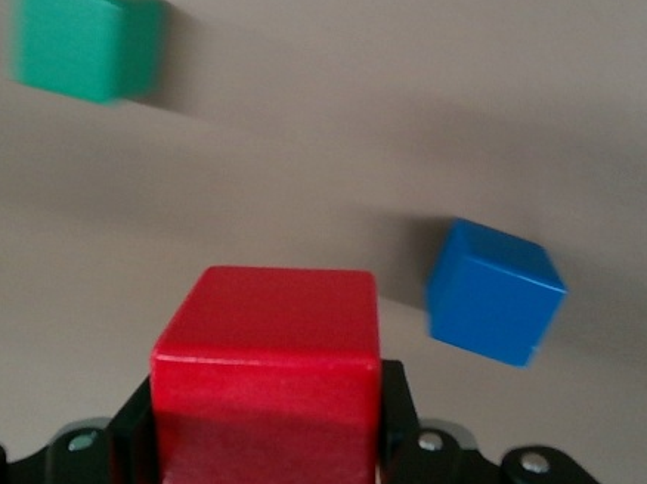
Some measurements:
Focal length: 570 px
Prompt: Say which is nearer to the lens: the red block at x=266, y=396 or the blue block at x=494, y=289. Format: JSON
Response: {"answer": "red block"}

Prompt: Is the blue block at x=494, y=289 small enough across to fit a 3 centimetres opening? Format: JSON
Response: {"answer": false}

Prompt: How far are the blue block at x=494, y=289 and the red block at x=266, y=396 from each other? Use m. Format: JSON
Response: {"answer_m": 0.168}

